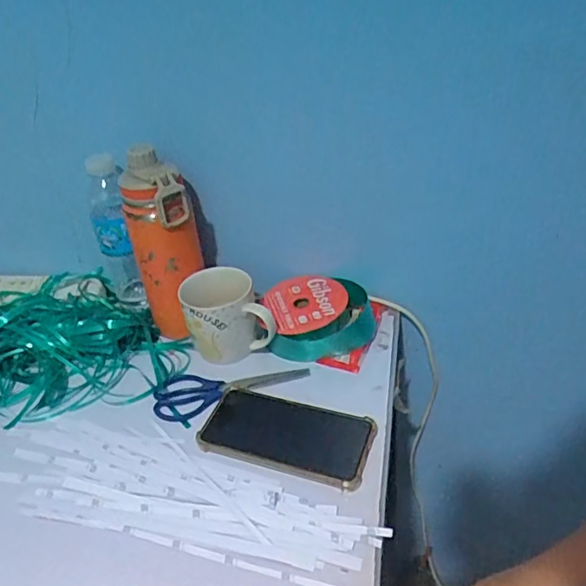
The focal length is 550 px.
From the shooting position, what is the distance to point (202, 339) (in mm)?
634

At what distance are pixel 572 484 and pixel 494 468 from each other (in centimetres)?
11.6

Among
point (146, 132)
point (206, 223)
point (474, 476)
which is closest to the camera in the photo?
point (146, 132)

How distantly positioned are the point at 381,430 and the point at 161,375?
0.26 meters

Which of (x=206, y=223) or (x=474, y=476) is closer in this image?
(x=206, y=223)

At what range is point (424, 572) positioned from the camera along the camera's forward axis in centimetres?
102.8

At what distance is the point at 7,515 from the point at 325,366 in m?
0.35

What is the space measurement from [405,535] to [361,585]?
627 mm

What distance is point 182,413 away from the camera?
1.934 feet

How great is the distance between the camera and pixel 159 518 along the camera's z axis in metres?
0.49

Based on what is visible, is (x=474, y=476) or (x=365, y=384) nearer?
(x=365, y=384)

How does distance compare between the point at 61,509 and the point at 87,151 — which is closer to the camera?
the point at 61,509

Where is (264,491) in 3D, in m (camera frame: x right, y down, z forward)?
(-0.026, 0.180, 0.497)

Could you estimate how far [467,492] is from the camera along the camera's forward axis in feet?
2.95

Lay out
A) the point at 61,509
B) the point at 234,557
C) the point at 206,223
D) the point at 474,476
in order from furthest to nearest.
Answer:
1. the point at 474,476
2. the point at 206,223
3. the point at 61,509
4. the point at 234,557

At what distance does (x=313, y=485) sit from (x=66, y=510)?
0.23 meters

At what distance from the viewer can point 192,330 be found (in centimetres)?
62.9

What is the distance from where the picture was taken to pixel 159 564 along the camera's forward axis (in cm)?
45.5

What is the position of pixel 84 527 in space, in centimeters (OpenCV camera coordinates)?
(-18.8, 21.1, 49.2)

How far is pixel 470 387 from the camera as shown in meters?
0.77

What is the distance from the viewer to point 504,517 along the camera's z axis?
36.16 inches

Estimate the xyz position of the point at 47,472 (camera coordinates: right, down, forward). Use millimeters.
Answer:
(-246, 179, 547)

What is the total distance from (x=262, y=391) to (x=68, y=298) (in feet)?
1.08
